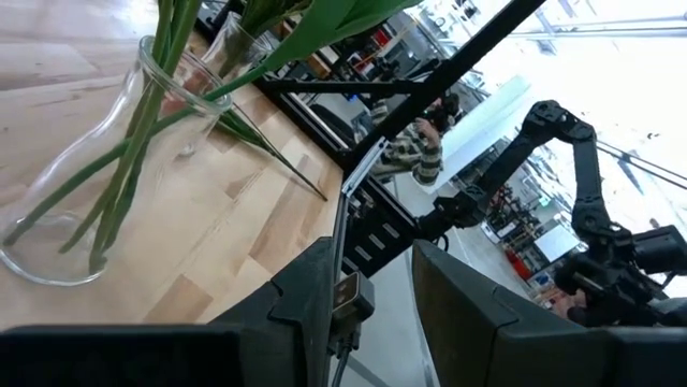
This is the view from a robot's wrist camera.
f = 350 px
closest between the surface at (262, 312) and the surface at (597, 100)	the surface at (262, 312)
farther item, the surface at (364, 152) vs the surface at (581, 24)	the surface at (581, 24)
camera-to-surface at (575, 97) distance	14.5 ft
the surface at (581, 24)–the surface at (571, 28) distance	0.3 ft
